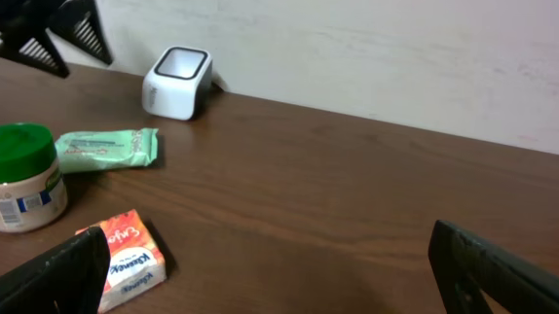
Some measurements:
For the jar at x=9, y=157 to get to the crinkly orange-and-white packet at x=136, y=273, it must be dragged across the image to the right.
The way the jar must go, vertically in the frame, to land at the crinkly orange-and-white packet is down.
